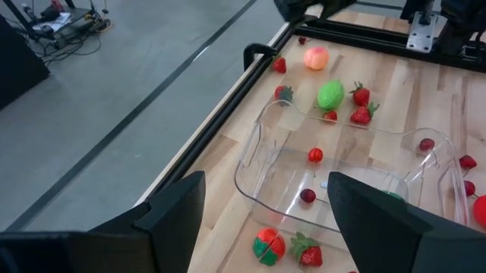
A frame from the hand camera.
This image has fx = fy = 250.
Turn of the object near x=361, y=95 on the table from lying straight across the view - 86°
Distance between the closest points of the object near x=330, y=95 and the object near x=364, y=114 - 0.030 metres
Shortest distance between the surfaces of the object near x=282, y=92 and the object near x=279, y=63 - 0.076 metres
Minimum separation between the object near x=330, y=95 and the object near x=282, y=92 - 0.051 metres
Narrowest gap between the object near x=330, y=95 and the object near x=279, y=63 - 0.114 metres
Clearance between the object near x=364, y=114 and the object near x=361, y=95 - 0.026 metres
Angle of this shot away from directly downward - 38°
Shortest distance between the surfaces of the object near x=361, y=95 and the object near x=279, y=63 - 0.153 metres
